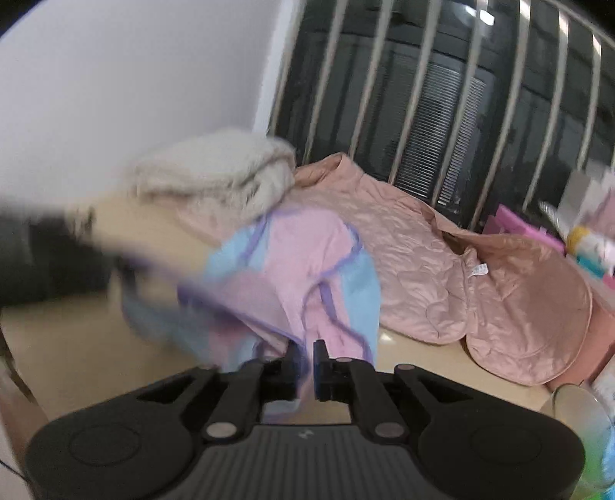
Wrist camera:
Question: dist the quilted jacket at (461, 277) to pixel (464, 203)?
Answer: Best guess: 18.5 inches.

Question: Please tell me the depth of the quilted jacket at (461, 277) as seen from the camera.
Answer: Depth: 16.3 inches.

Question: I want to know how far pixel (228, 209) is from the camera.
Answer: Depth: 18.2 inches.

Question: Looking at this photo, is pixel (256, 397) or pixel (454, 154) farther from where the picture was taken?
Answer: That would be pixel (454, 154).

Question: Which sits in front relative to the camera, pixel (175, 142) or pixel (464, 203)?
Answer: Looks like pixel (175, 142).

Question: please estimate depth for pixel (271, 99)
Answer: I'd say 34.1 inches.

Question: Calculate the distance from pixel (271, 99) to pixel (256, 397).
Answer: I get 41.0 inches.

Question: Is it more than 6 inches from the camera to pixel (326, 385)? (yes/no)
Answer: no

